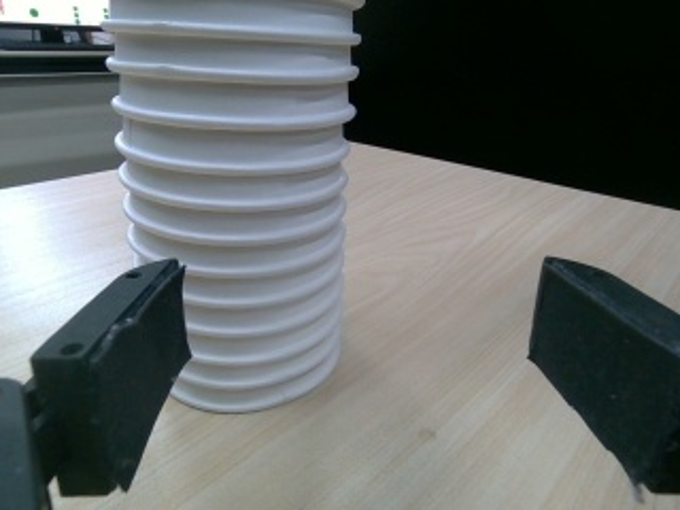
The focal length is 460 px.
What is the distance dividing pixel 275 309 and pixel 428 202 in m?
0.287

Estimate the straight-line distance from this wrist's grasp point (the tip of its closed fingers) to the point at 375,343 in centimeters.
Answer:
12.2

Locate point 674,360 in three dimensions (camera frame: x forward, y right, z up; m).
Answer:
(0.065, 0.046, -0.014)

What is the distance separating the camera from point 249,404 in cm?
18.1

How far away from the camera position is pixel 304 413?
185mm

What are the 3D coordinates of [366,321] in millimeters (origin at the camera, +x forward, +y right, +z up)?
(246, 14, -35)

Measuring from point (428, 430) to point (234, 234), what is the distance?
0.105 meters

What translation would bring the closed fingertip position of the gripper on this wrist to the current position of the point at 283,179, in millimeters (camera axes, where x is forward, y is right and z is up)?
(36, -22, 32)

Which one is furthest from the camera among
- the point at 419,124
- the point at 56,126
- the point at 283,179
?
the point at 56,126

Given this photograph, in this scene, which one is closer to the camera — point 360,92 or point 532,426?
point 532,426

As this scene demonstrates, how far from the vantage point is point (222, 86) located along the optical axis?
13.2 cm

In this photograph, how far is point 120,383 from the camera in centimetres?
6.9

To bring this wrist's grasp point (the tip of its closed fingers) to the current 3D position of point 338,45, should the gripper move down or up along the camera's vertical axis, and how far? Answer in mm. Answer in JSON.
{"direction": "up", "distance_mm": 73}

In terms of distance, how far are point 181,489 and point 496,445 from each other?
11.4cm

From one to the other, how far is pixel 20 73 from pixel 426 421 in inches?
61.58

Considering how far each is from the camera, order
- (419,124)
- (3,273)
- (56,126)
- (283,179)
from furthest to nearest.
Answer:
1. (56,126)
2. (419,124)
3. (3,273)
4. (283,179)

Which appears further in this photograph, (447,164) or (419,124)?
(419,124)

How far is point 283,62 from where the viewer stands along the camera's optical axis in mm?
133

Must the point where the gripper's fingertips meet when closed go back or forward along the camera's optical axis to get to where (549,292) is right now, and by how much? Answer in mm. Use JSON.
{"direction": "back", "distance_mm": 21}

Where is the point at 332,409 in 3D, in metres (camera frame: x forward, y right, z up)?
(0.187, -0.003, -0.063)

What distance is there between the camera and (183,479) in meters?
0.154

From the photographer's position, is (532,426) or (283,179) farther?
(532,426)

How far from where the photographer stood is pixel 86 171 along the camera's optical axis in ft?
4.906

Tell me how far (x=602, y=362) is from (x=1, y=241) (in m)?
0.376

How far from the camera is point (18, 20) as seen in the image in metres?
1.441

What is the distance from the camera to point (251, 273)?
0.513 feet

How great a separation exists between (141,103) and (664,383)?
145mm
